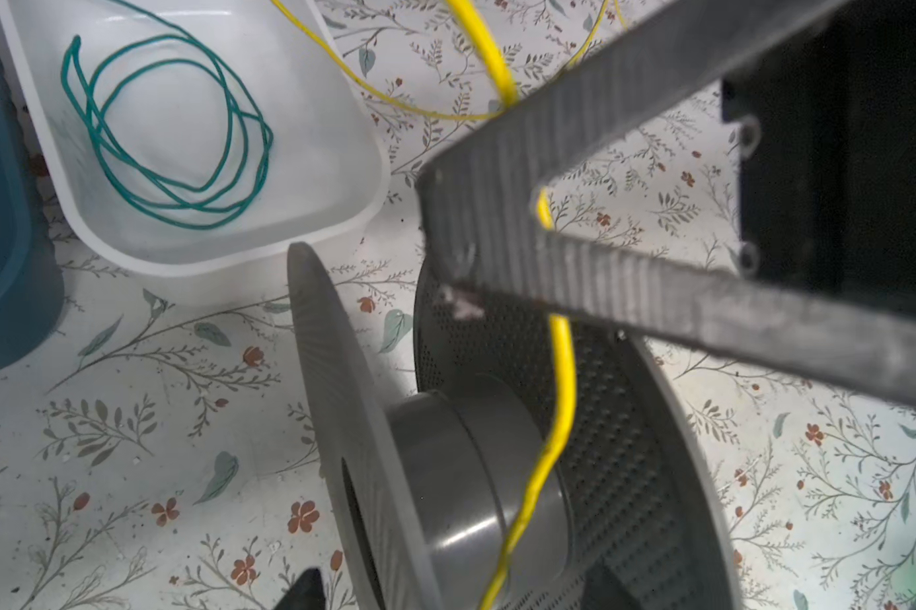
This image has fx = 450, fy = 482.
**If the gripper was sweeping rightward in the camera view to line up with the grey perforated spool @ (645,512) and stopped now, which describes its error, stopped short or overshot?**
Stopped short

**If you faced the camera, which of your ears, left or right, would be nearer to the grey perforated spool @ (645,512)?**
Left

